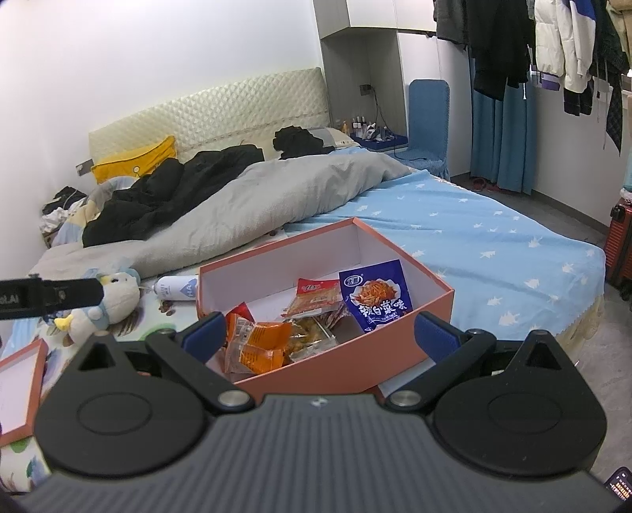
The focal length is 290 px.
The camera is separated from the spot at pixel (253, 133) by one hundred ninety-three centimetres.
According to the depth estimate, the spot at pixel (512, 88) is one hundred sixty centimetres from the camera.
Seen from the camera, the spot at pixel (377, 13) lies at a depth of one hundred forty-two centimetres.
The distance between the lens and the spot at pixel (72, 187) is one hundred sixty-five centimetres.
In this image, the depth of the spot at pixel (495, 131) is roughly one hundred ninety-two centimetres.
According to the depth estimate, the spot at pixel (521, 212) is one hundred seventy-seven centimetres from the camera.
